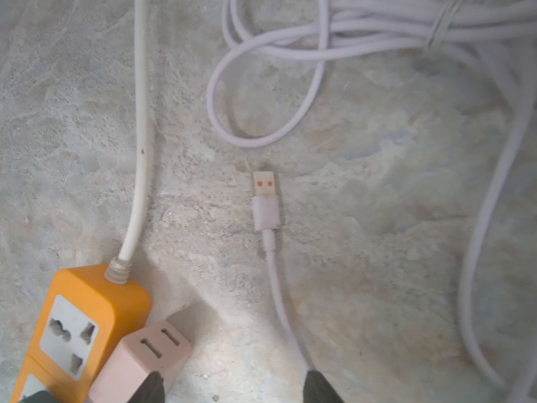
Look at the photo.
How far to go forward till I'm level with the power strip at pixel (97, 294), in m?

About 0.051 m, forward only.

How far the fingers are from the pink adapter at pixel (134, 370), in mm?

About 56 mm straight-line.

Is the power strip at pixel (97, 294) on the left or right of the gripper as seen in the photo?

Easy: left.

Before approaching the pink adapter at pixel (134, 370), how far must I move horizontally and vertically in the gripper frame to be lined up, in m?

It's 0.048 m left and 0.022 m down in the gripper's frame.

